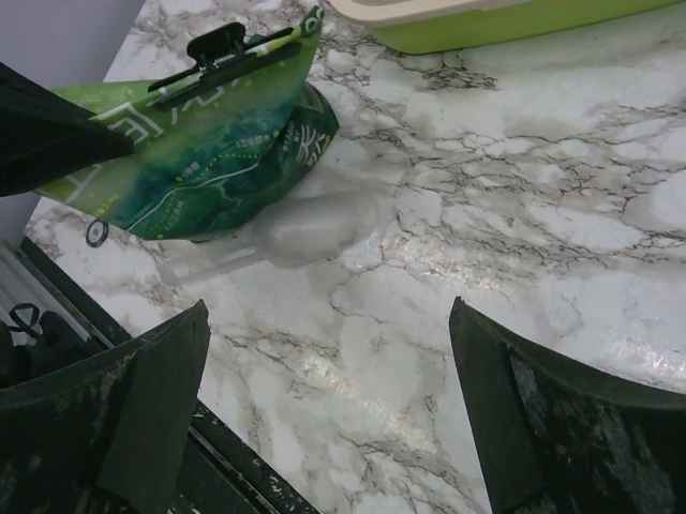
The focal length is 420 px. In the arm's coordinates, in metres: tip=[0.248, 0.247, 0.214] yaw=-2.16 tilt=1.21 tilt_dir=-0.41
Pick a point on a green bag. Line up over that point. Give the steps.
Green bag: at (227, 133)
Where the gripper would land: (447, 354)
Gap right in the image ≈ -0.119 m
Gap up in the image ≈ 0.151 m
Image right, in the arm's axes = (cos(yaw), sin(yaw)) = (cos(-2.16), sin(-2.16)) = (-0.556, -0.831)
Image up, in the arm's axes = (-sin(yaw), cos(yaw)) = (0.831, -0.556)
Move = gap right · image right + gap up · image up = -0.119 · (-0.556, -0.831) + 0.151 · (0.831, -0.556) = (0.192, 0.015) m
Goal = tip + move = (0.248, 0.247) + (0.192, 0.015) = (0.440, 0.262) m
Distance to move = √(0.192² + 0.015²) = 0.193 m
Lined up before moving (within 0.02 m)? 0.193 ≥ 0.02, so no
